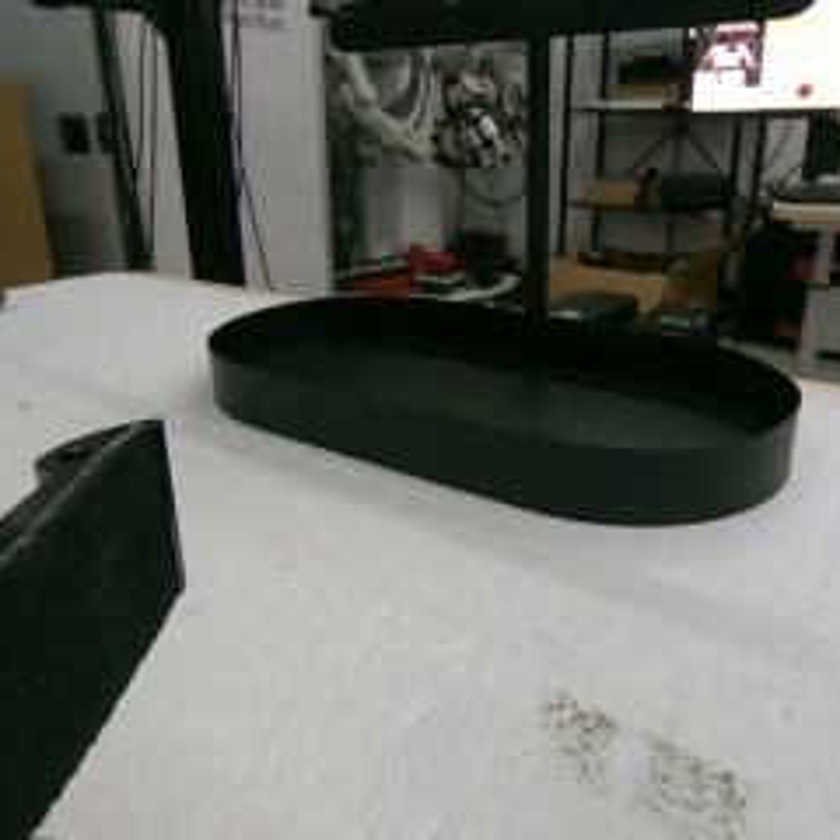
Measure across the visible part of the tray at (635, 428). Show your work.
Real span: about 25.5 cm
Edge pixels: (210, 367), (789, 452)
Span in the image = sqrt((789 - 210)^2 + (452 - 367)^2) = 585 px
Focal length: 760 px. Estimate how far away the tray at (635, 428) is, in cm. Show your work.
Distance from the camera = focal length * real span / span in the image = 760 * 25.5 / 585 = 33.1 cm
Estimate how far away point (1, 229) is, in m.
1.95
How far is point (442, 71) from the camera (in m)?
3.22
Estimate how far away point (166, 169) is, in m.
1.93
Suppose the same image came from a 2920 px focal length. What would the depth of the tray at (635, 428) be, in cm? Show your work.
Distance from the camera = focal length * real span / span in the image = 2920 * 25.5 / 585 = 127.3 cm
